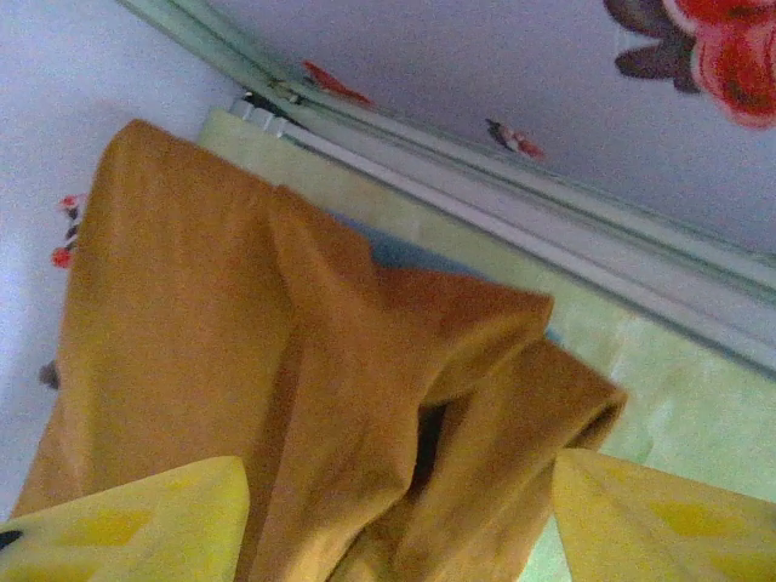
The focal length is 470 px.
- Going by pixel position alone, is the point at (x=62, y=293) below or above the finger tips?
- Above.
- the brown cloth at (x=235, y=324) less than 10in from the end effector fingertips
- Yes.
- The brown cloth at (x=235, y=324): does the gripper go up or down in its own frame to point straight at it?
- Down.
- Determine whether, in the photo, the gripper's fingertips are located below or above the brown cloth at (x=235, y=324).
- Below.
